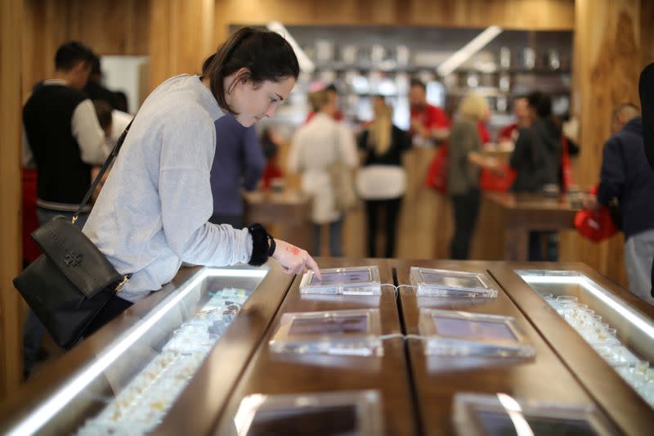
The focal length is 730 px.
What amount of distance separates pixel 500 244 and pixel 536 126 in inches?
41.5

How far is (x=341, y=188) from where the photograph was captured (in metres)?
6.45

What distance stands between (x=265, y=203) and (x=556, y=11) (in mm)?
4161

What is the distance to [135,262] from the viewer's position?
2061mm

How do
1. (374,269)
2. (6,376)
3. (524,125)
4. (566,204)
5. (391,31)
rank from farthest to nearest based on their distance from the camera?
(391,31) > (524,125) > (566,204) > (6,376) > (374,269)

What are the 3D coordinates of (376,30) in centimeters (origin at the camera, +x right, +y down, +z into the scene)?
(69, -260, 1009)

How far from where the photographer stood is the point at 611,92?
629cm

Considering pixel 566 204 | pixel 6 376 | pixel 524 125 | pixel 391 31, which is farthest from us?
pixel 391 31

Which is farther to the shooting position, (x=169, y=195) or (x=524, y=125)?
(x=524, y=125)

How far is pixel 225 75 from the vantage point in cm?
203

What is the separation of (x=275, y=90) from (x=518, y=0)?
20.8ft

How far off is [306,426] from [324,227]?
6.11 meters

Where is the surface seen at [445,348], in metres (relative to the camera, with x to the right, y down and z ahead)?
(0.26, 0.29, 1.63)

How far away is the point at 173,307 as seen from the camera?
2049 millimetres

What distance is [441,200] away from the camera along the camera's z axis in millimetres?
7129

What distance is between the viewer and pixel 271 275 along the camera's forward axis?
8.27ft

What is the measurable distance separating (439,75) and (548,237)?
13.5 ft

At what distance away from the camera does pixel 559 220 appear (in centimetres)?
541

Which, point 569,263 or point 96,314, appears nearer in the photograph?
point 96,314

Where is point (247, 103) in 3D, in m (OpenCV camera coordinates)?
(-0.22, -0.32, 2.05)

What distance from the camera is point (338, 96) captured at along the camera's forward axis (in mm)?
9828

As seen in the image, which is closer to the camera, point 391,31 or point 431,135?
point 431,135

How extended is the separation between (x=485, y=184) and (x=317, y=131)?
1825 mm
